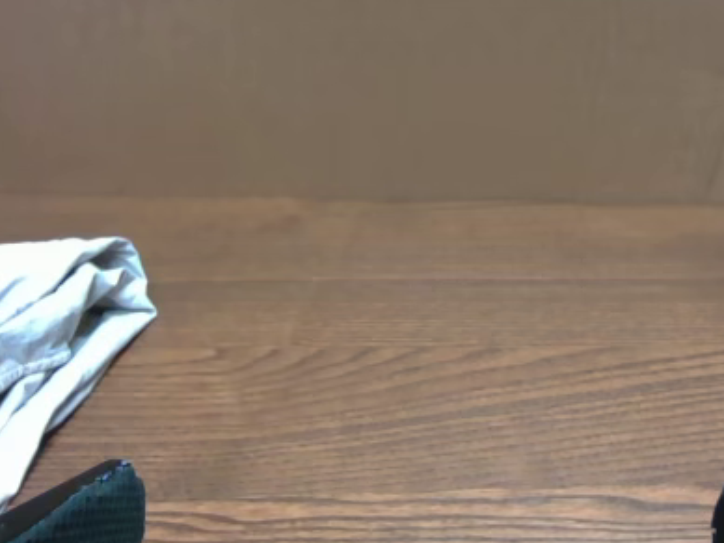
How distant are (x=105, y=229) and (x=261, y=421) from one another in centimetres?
29.3

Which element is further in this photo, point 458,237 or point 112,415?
point 458,237

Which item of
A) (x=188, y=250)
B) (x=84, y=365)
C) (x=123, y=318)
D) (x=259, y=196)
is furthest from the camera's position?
(x=259, y=196)

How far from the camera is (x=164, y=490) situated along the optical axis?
303 mm

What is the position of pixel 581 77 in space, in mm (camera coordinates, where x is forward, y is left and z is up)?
(541, -203, 180)

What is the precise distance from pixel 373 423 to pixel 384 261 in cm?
18.8

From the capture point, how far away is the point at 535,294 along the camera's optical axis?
1.487ft

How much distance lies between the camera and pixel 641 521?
0.900ft

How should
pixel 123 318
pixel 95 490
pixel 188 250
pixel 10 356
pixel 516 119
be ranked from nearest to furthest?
pixel 95 490 → pixel 10 356 → pixel 123 318 → pixel 188 250 → pixel 516 119

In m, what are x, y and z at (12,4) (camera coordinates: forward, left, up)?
(0.530, 0.283, 0.217)

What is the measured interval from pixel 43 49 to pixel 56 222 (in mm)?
147

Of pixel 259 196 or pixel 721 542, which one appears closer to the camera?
pixel 721 542

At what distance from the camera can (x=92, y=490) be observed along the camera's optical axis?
8.7 centimetres

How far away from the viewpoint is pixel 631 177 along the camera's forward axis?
1.945 feet

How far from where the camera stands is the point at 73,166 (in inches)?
23.81

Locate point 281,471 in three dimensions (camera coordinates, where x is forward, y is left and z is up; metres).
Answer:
(0.311, 0.040, -0.101)

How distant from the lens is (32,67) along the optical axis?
55.7cm

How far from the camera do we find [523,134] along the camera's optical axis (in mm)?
571

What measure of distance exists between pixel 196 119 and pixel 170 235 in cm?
11.2

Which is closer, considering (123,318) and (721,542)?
(721,542)

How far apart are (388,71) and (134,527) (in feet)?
1.64

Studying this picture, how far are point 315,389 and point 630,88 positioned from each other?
41.1cm

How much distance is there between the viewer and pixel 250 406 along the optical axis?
1.159 ft
